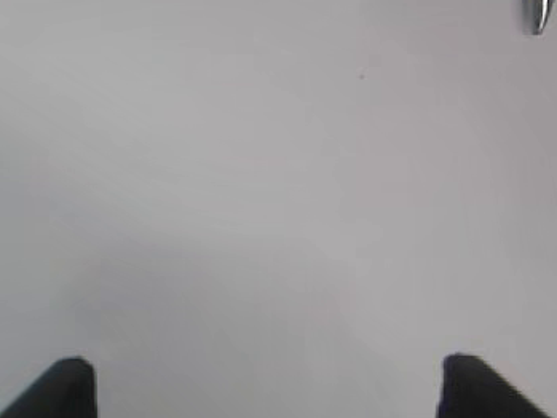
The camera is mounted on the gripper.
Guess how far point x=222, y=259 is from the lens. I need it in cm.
Approximately 25.8 cm.
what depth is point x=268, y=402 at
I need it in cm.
The camera is 26.9 cm from point x=268, y=402.
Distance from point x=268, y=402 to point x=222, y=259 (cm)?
5.3 cm or so.
